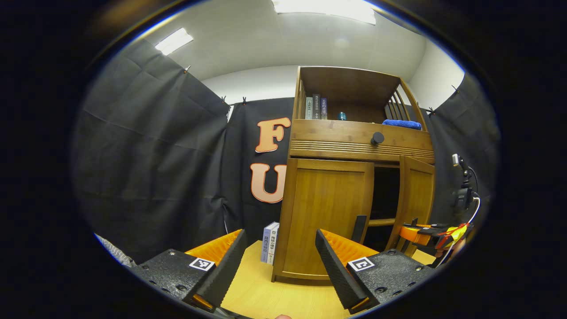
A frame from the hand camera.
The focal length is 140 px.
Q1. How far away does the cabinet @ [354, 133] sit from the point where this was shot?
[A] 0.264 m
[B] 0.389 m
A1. [B] 0.389 m

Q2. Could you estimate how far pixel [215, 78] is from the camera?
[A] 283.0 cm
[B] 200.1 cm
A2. [B] 200.1 cm

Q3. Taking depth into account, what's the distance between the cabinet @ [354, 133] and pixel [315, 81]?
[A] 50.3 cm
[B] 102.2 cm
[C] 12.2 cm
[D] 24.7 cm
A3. [A] 50.3 cm

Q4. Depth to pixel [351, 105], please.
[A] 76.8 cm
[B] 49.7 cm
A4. [A] 76.8 cm

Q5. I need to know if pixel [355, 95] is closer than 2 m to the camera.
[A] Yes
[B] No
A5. [A] Yes

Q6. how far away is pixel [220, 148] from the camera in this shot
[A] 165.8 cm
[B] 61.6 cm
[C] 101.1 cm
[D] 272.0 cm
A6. [C] 101.1 cm

